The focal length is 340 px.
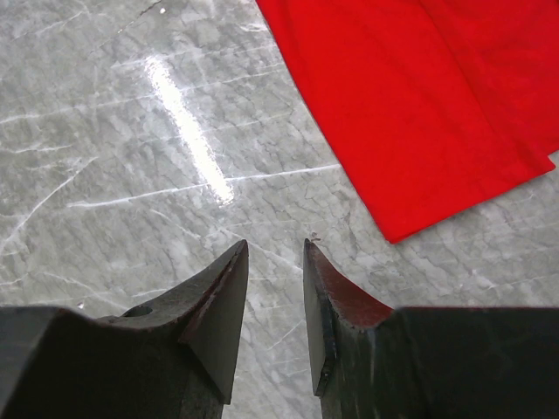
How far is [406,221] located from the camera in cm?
22.4

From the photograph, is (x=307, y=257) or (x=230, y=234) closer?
(x=307, y=257)

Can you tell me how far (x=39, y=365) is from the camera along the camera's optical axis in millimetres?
33

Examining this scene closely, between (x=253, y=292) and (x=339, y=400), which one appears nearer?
(x=339, y=400)

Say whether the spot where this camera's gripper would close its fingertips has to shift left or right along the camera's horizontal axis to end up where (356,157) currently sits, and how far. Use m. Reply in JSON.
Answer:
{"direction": "right", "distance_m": 0.053}

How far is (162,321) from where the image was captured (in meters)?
0.07

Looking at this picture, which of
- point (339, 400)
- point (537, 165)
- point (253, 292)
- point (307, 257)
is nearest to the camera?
point (339, 400)

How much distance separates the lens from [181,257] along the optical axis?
0.27 m

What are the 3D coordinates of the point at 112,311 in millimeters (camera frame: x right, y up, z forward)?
(-141, -84, 276)

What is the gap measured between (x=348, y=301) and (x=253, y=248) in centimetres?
17.5

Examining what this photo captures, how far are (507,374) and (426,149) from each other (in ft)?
0.71

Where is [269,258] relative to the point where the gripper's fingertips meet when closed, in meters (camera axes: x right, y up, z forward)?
(-0.007, -0.019, 0.103)

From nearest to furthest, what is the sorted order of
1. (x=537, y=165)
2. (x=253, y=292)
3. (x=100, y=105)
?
(x=537, y=165)
(x=253, y=292)
(x=100, y=105)

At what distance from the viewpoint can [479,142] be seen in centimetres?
22.1

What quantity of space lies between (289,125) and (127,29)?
155 mm

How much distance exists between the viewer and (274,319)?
252 millimetres

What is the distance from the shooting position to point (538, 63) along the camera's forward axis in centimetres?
21.7

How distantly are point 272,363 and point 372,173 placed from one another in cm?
15.6

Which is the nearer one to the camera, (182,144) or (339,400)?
(339,400)

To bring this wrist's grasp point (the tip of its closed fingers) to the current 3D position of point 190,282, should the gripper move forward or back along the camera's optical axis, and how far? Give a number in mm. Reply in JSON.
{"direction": "back", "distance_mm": 51}

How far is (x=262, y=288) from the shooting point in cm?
25.4

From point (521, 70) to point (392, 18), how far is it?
89 millimetres

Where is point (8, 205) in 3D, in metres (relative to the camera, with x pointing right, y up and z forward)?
(-0.240, 0.002, 0.293)

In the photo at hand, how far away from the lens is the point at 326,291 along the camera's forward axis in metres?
0.09

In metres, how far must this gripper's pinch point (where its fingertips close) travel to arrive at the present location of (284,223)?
0.10

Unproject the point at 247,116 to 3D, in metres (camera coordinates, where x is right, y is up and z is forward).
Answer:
(-0.029, 0.067, 0.254)

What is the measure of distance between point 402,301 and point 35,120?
1.074ft
